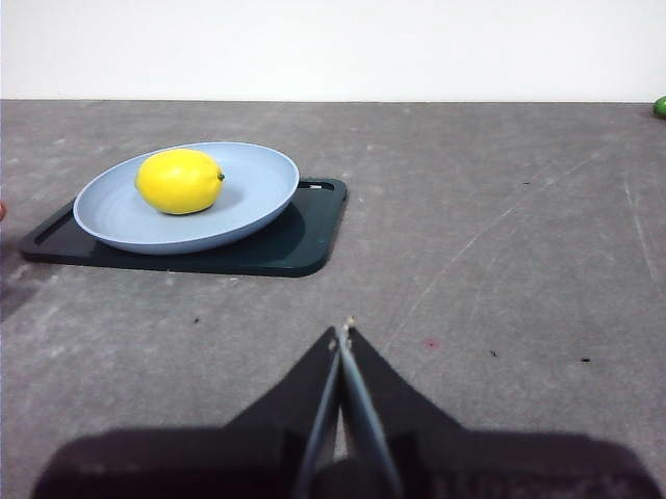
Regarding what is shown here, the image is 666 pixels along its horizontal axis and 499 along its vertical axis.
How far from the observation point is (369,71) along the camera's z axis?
0.720 metres

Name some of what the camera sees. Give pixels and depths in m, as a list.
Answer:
- lemon [179, 181]: 0.398 m
- flat black tray [302, 234]: 0.404 m
- grey table [500, 228]: 0.408 m
- plate [250, 199]: 0.451 m

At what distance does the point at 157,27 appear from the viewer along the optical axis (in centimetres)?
73.3

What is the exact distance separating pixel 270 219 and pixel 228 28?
46.4 cm

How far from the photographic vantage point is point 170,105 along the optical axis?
765 millimetres

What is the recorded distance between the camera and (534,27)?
65.4cm

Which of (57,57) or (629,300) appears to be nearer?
(629,300)

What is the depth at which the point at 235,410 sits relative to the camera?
0.855ft

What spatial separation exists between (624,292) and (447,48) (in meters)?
0.481

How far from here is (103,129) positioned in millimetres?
674

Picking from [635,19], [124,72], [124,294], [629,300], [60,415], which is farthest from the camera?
[124,72]

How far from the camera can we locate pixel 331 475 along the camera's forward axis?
95 mm

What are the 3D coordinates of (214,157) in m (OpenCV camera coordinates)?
(-0.136, -0.098, 0.506)

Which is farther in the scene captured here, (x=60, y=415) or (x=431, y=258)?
(x=431, y=258)

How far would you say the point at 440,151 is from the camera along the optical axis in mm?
557

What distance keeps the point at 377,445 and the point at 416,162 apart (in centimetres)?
47.8

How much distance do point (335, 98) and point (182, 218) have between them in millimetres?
409

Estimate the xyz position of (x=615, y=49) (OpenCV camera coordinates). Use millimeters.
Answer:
(380, -276, 652)
